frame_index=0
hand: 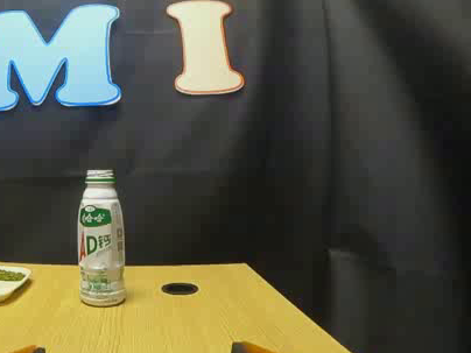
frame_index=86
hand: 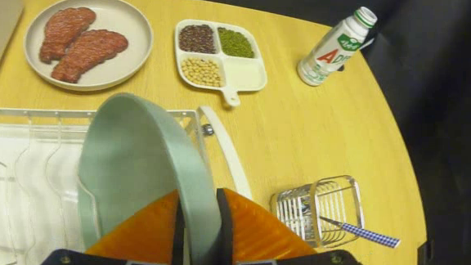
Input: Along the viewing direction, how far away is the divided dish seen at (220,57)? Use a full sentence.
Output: The camera sees the divided dish seen at (220,57) at a depth of 42.7 cm.
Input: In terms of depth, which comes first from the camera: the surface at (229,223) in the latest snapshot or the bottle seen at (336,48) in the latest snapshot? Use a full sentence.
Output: Checking the surface at (229,223) in the latest snapshot against the bottle seen at (336,48) in the latest snapshot, the one with less depth is the surface at (229,223) in the latest snapshot.
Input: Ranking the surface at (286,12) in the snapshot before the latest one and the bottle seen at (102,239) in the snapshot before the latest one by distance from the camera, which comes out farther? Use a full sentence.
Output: Of the surface at (286,12) in the snapshot before the latest one and the bottle seen at (102,239) in the snapshot before the latest one, the camera is farther from the surface at (286,12) in the snapshot before the latest one.
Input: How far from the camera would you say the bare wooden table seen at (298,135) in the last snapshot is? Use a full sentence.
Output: Relative to the camera, the bare wooden table seen at (298,135) in the last snapshot sits at a depth of 44.3 cm.
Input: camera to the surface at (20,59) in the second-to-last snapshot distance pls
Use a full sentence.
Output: The surface at (20,59) in the second-to-last snapshot sits 72.7 cm from the camera.
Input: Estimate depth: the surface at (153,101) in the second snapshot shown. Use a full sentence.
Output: The picture puts the surface at (153,101) in the second snapshot shown at a depth of 36.3 cm.
